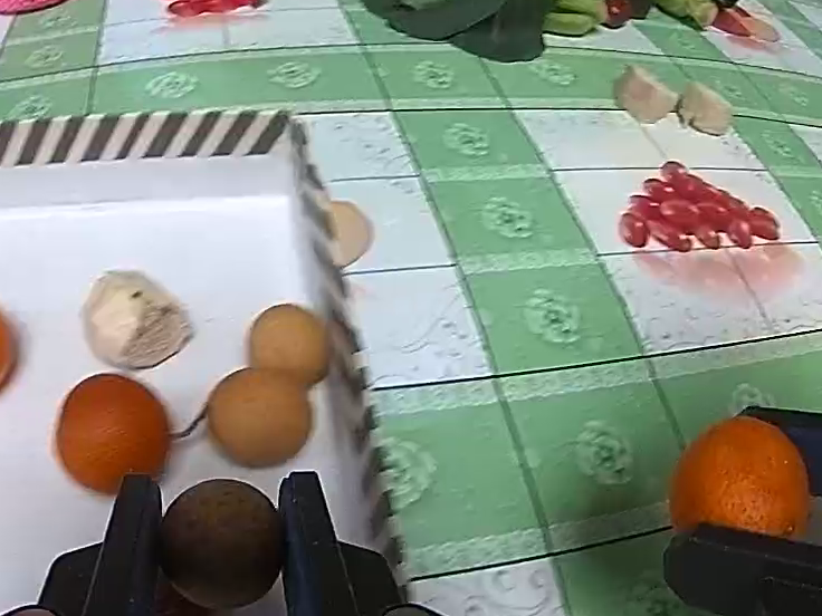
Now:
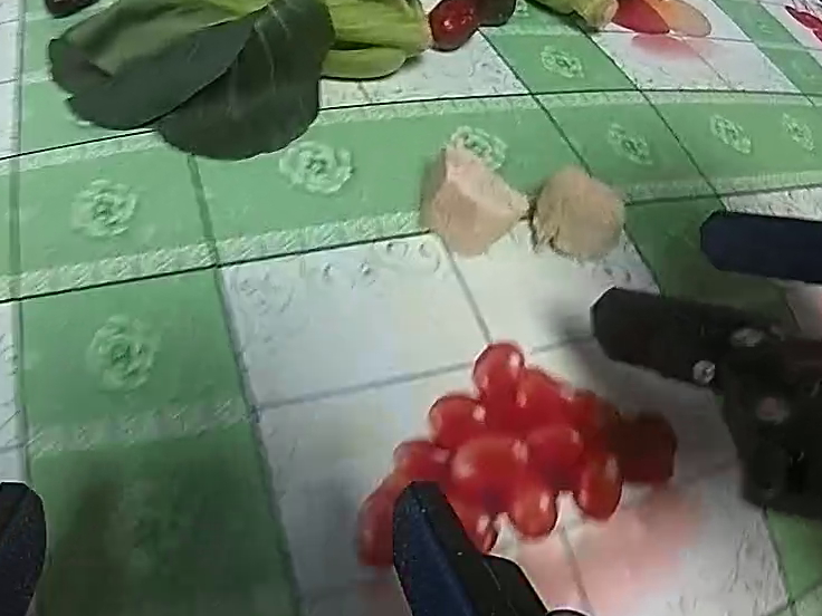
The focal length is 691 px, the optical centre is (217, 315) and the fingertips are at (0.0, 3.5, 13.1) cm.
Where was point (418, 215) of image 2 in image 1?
[615, 101]
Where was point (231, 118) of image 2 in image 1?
[495, 42]
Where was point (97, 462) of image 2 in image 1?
[468, 186]
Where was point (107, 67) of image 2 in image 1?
[413, 5]
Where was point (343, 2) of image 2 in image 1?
out of view
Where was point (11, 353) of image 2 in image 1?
[397, 134]
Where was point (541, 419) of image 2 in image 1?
[701, 197]
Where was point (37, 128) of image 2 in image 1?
[369, 33]
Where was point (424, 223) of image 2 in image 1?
[619, 104]
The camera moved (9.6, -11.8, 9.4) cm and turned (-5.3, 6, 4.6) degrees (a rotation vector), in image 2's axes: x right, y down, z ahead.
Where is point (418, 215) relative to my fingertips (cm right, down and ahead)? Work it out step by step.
Same point in image 1: (615, 101)
Lens distortion: too large to triangulate
Estimated depth ≈ 20.5 cm
Right of the camera ≈ 6.2 cm
Down from the camera ≈ -3.1 cm
From the fingertips = (right, down, depth) − fingertips = (6.2, -3.1, 20.5) − (0.0, 3.5, 13.1) = (6.2, -6.6, 7.4) cm
Would closing now pinch that exact spot? no
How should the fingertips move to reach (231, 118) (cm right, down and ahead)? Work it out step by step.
Same point in image 1: (495, 42)
Lens distortion: too large to triangulate
Estimated depth ≈ 22.1 cm
Right of the camera ≈ 0.5 cm
Down from the camera ≈ -6.5 cm
From the fingertips = (right, down, depth) − fingertips = (0.5, -6.5, 22.1) − (0.0, 3.5, 13.1) = (0.5, -10.0, 9.0) cm
Would closing now pinch that exact spot? no
